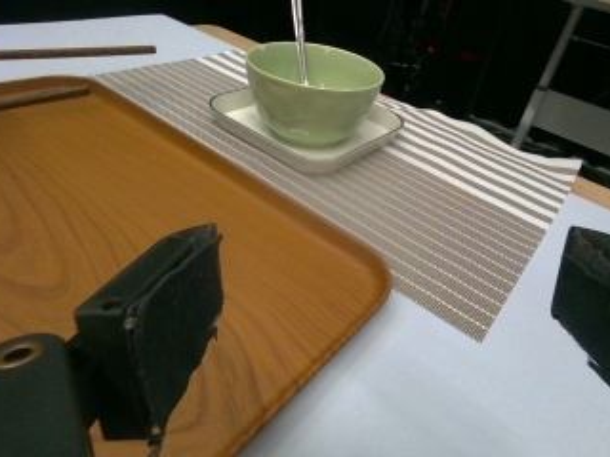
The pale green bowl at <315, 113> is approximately 10.3 centimetres in width.
